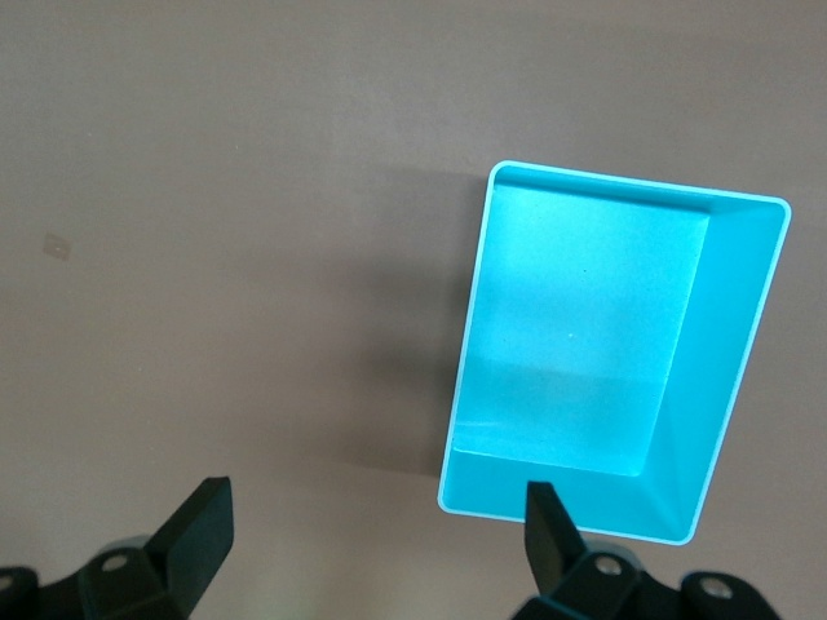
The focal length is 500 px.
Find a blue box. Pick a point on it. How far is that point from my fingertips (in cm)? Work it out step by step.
Where the fingertips would meet: pixel (383, 494), depth ~ 16.4 cm
Blue box: pixel (618, 291), depth ~ 51.6 cm
Ahead = object depth - fingertip depth = 51.6 - 16.4 = 35.2 cm
Right of the fingertips ~ 21.9 cm
Down from the fingertips ~ -8.1 cm
Straight-line distance = sqrt(ahead**2 + right**2 + down**2) = sqrt(35.2**2 + 21.9**2 + (-8.1)**2) = 42.2 cm
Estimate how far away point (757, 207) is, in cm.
42.1
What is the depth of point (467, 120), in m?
0.484
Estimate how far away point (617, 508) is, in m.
0.504
